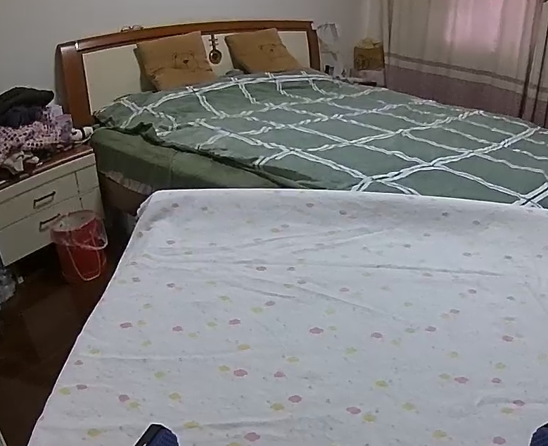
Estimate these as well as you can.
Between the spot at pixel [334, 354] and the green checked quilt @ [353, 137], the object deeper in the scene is the green checked quilt @ [353, 137].
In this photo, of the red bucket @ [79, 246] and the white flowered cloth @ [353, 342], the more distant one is the red bucket.
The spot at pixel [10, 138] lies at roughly one hundred sixty-six centimetres from the camera.
